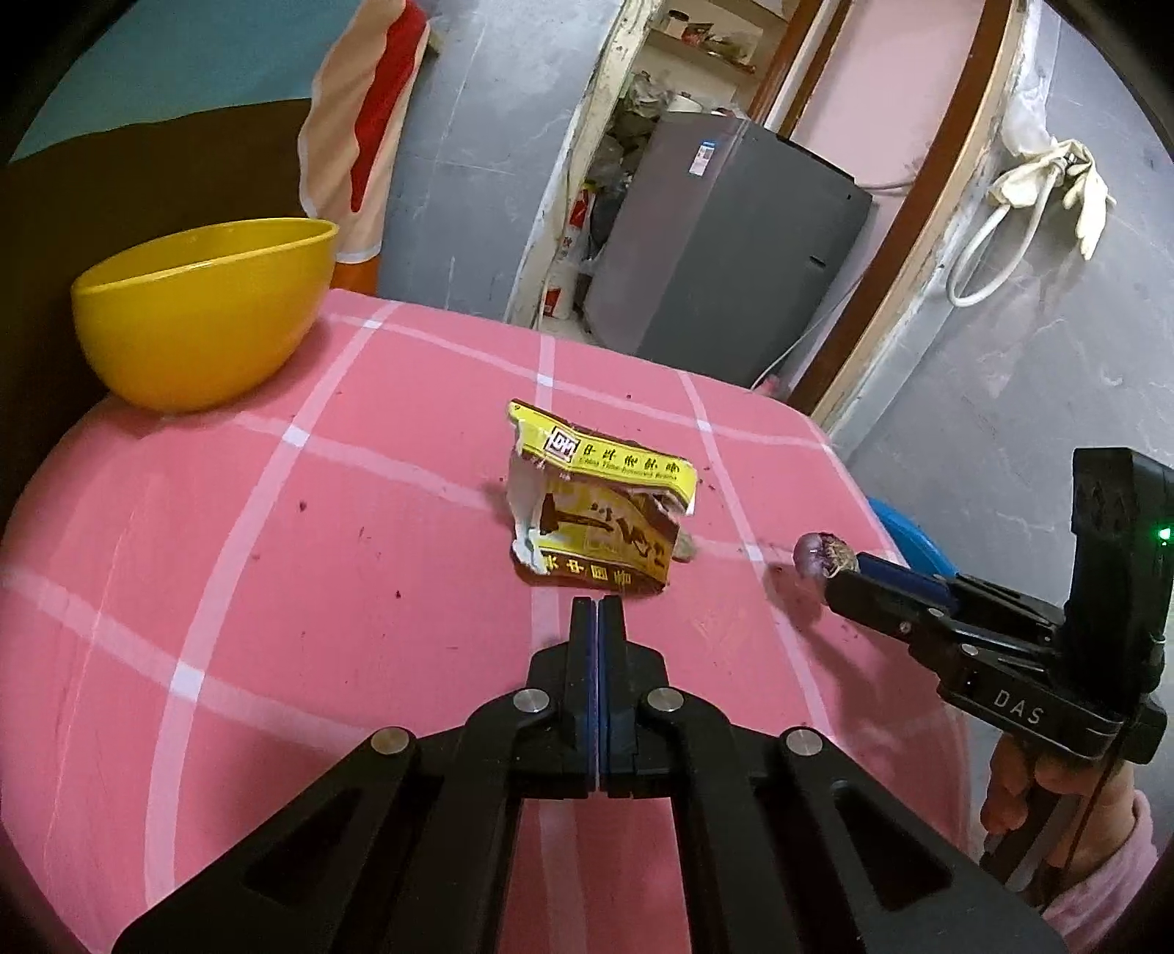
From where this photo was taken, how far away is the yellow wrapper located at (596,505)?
From the viewpoint of this photo, the yellow wrapper located at (596,505) is 145 mm away.
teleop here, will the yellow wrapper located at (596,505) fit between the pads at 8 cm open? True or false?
true
